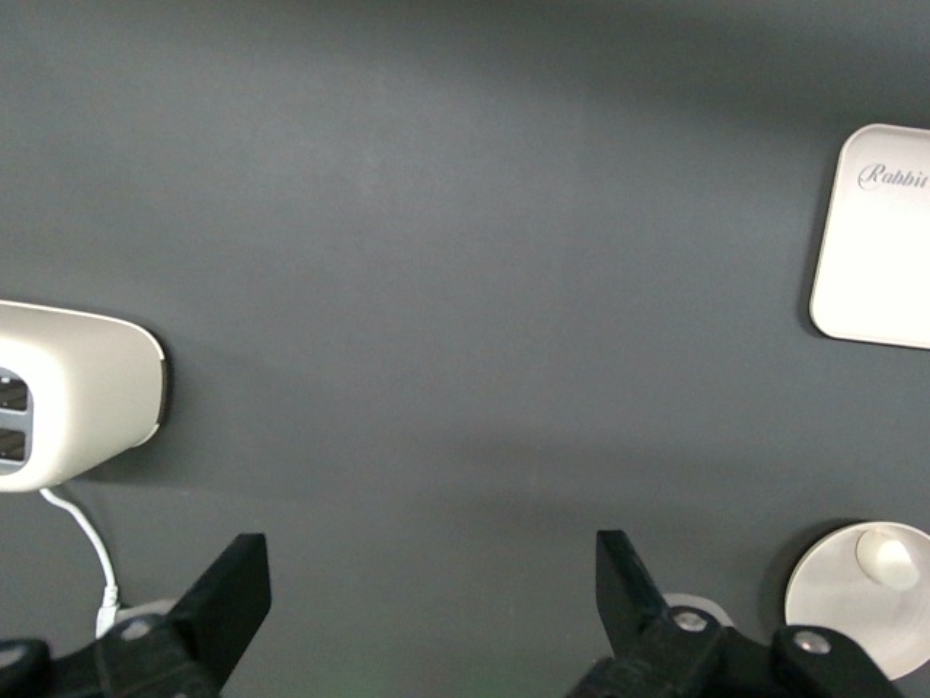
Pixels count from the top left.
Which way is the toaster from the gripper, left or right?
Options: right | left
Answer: left
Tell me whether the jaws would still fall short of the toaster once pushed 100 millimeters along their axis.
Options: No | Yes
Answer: Yes
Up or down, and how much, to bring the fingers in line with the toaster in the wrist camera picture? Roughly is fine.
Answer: 6 millimeters up
